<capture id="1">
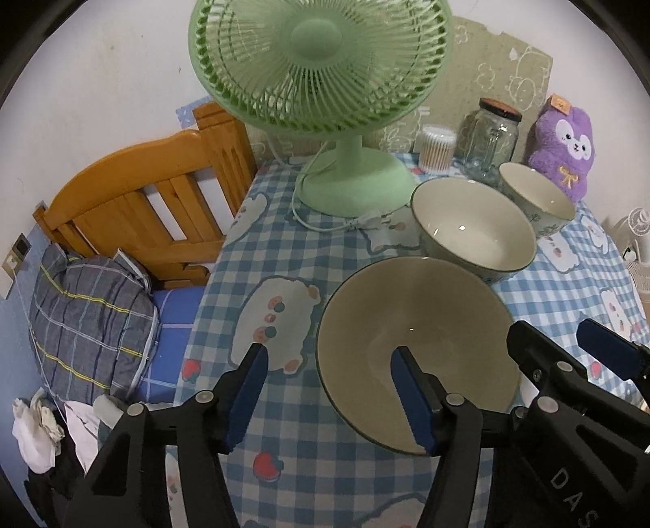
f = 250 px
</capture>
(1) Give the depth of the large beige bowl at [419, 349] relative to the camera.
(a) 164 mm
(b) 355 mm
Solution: a
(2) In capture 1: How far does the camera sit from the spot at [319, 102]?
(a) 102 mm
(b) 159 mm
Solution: b
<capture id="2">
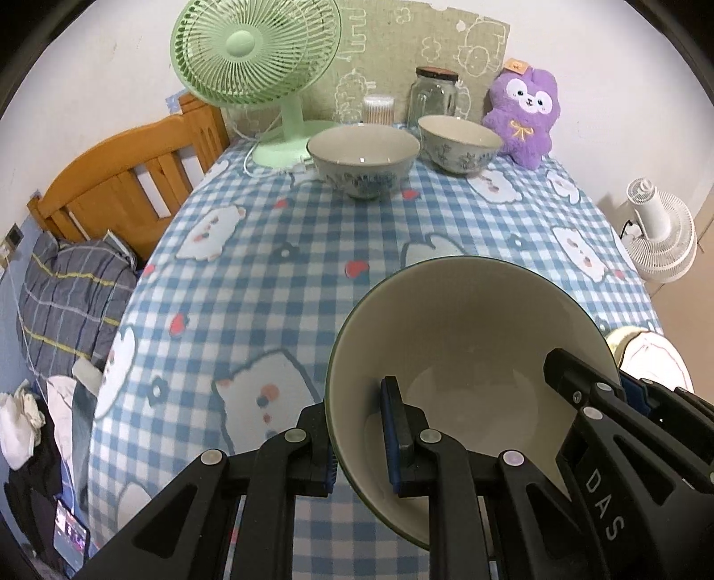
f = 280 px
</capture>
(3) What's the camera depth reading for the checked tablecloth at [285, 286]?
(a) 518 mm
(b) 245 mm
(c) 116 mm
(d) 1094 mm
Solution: b
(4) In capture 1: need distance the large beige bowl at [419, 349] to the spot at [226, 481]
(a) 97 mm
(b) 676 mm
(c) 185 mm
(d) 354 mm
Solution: c
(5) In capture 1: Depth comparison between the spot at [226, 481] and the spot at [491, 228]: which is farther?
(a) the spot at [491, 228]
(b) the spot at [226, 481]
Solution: a
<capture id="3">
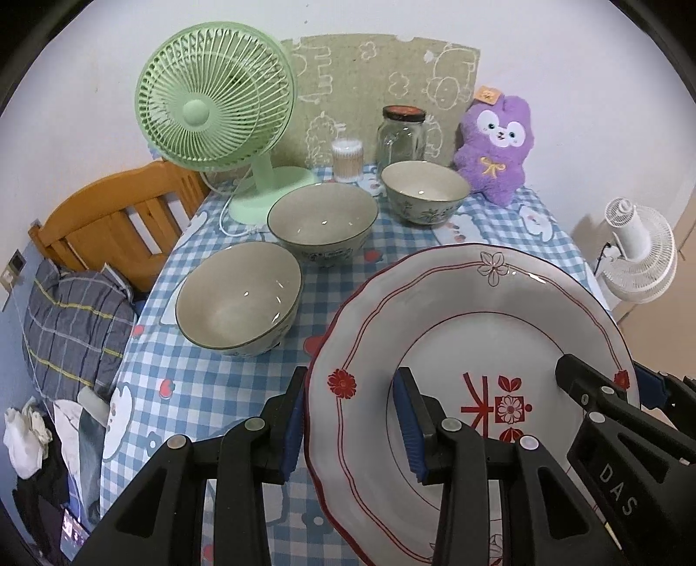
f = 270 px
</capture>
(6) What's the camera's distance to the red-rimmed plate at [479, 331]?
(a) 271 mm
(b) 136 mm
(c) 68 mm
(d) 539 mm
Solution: b
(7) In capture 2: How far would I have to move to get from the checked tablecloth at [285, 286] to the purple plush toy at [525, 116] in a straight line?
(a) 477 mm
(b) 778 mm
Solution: a
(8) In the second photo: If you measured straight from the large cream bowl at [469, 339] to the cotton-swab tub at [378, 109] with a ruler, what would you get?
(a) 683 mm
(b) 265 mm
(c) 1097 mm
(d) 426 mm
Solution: d
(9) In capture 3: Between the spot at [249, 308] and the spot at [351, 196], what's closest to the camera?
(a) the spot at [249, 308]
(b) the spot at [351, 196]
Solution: a
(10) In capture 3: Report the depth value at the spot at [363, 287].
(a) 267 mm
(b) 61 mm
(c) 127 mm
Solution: c
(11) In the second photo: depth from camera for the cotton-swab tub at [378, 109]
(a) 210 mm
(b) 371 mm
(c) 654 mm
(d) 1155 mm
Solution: b
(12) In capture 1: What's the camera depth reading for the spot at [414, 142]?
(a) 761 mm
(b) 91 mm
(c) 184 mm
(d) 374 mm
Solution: d
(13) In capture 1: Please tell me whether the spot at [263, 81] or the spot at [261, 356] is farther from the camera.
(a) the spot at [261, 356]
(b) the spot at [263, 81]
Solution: b
